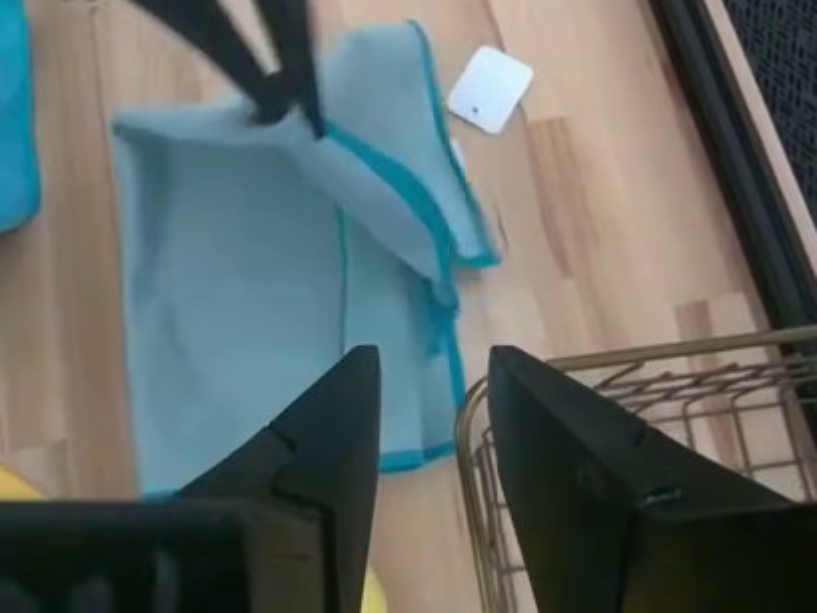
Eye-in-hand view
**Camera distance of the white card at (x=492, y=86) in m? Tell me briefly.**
Estimated at 0.368 m.

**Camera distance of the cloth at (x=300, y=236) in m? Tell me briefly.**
Estimated at 0.338 m.

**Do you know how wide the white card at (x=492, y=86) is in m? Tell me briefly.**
About 0.034 m, judging by the image.

